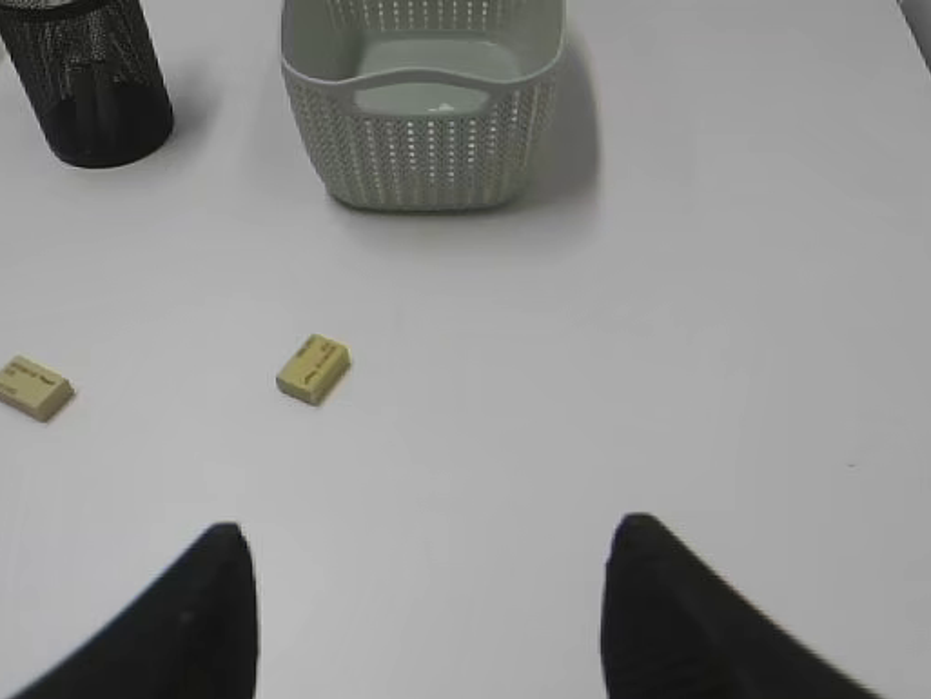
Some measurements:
estimated width of the yellow eraser located at (320,362) (centimetres) = 2.3
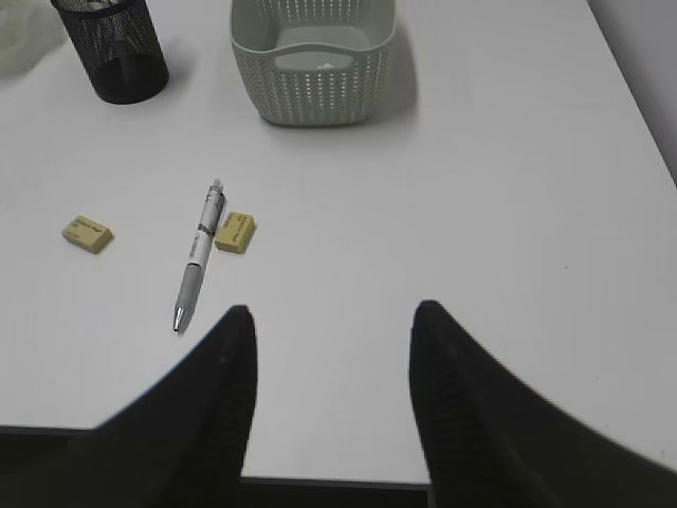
estimated width of the eraser located at (90,235) (centimetres) = 2.2
